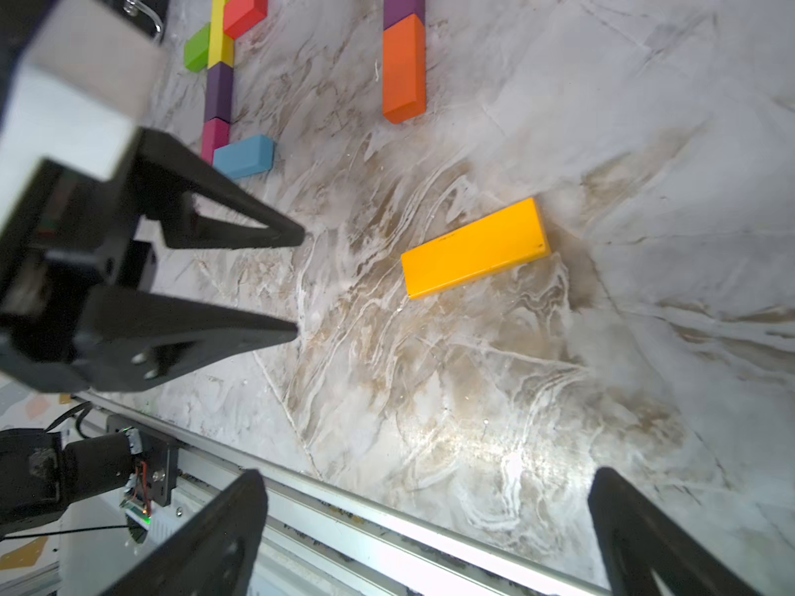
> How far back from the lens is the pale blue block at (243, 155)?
33.1 centimetres
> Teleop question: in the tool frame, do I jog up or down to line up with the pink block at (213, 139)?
up
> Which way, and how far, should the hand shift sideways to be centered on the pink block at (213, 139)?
23.8 centimetres to the left
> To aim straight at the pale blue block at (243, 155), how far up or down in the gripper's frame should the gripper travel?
5.6 centimetres up
